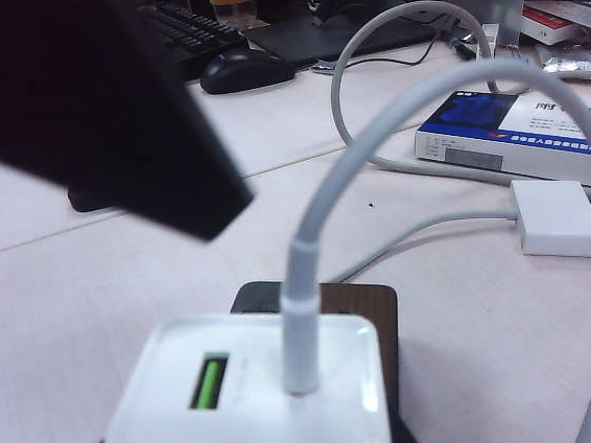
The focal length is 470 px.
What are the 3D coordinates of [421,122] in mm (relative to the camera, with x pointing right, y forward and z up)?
(114, 426, 89)

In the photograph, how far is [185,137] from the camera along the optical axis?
0.244 ft

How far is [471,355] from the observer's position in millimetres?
211

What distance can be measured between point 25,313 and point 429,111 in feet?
1.188

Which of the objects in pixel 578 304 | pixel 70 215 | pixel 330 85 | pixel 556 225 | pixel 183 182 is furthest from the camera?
pixel 330 85

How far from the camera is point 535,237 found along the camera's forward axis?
0.840 ft

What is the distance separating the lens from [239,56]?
0.553 meters

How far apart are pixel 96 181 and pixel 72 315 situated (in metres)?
0.219

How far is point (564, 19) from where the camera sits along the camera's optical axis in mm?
528

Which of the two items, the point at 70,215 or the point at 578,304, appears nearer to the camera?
the point at 578,304

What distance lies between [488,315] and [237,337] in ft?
0.561

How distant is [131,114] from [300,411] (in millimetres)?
56

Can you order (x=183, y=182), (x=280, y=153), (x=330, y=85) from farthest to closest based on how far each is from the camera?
(x=330, y=85) > (x=280, y=153) > (x=183, y=182)

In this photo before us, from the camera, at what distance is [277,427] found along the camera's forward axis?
81 millimetres

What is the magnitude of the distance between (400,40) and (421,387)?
537 millimetres

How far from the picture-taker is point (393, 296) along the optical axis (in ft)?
0.660

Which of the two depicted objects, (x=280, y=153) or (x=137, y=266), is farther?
(x=280, y=153)

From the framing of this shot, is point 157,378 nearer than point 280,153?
Yes

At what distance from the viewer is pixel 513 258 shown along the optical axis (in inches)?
10.28

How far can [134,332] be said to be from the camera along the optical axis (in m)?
0.247

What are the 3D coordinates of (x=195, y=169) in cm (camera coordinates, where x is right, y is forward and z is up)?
(-1.6, 7.6, 0.8)

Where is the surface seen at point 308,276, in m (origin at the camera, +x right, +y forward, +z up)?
(0.002, 0.079, -0.009)

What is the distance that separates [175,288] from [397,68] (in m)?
0.410
